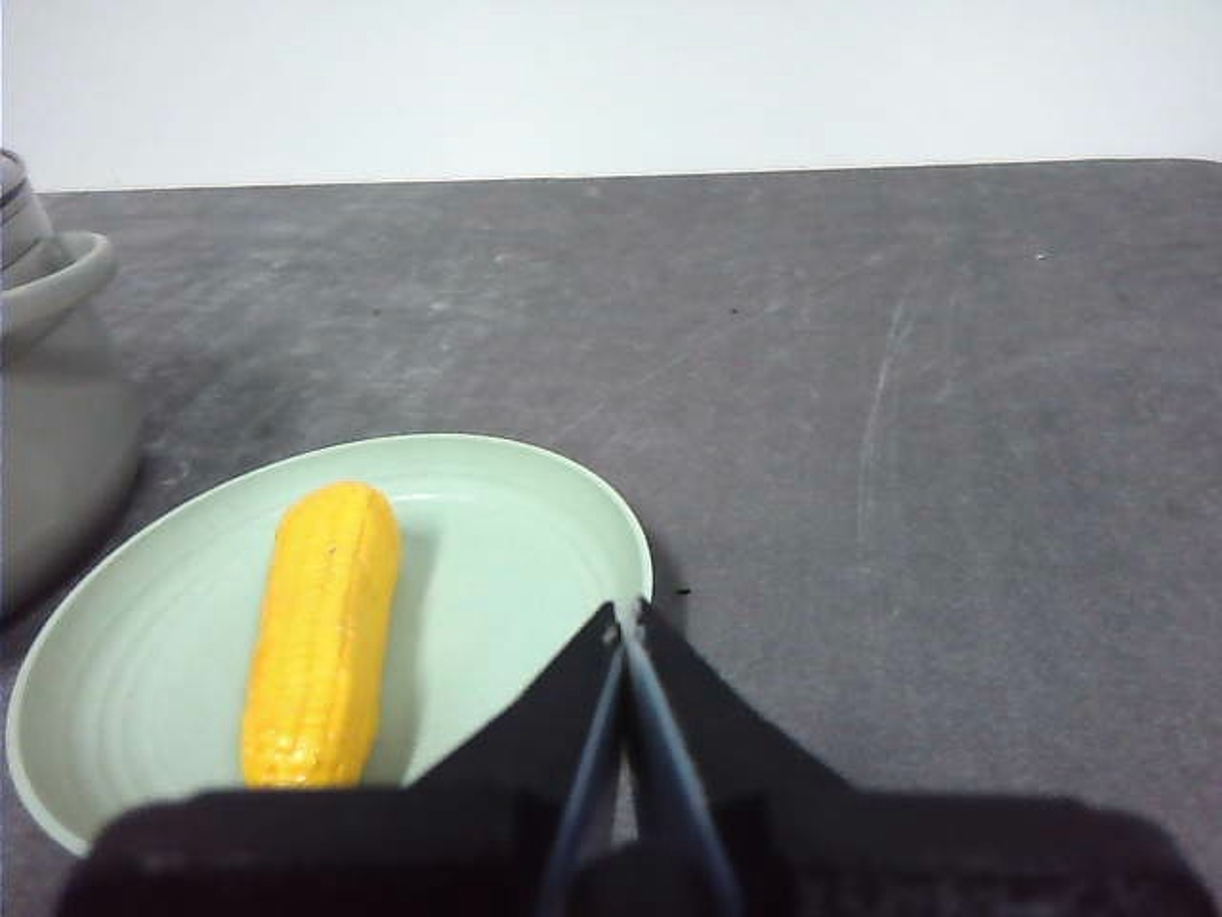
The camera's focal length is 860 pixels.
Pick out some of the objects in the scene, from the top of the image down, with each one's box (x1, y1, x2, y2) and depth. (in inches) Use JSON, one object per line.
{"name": "gray pot", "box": [0, 233, 139, 615], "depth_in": 12.5}
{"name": "light green plate", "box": [6, 434, 651, 854], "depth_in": 11.2}
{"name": "yellow corn cob", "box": [242, 481, 401, 787], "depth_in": 9.1}

